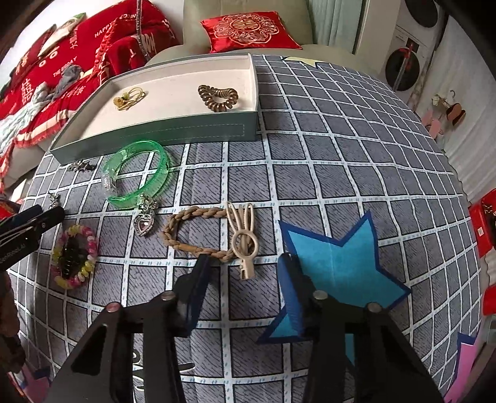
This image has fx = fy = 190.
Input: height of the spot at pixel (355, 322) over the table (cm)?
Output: 5.5
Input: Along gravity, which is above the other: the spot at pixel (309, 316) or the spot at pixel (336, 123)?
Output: spot at pixel (309, 316)
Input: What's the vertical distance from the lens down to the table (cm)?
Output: 12.9
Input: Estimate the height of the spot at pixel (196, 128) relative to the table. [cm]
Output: 1.8
